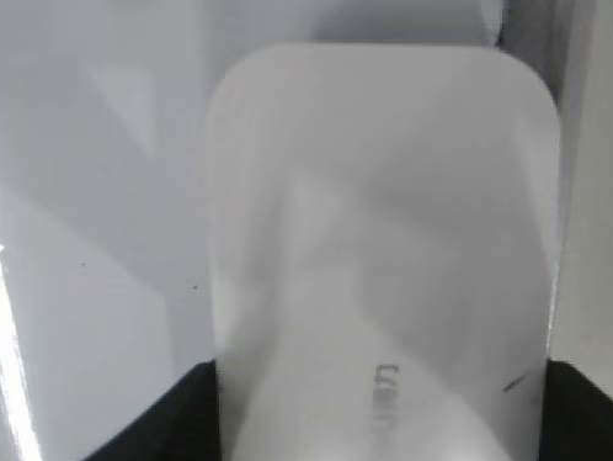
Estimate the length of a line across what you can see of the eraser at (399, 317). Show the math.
Physical size ≈ 5.9 cm
Opposite edges: (214, 317), (550, 317)
Size in the image = 550 - 214 = 336 px
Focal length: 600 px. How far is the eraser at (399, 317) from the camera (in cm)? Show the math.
Depth = focal length * physical size / size in the image = 600 * 5.9 / 336 = 10.5 cm
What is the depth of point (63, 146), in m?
0.13
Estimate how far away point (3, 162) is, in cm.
13.1
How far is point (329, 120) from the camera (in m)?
0.10
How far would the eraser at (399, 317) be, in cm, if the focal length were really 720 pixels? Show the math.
Depth = focal length * physical size / size in the image = 720 * 5.9 / 336 = 12.6 cm
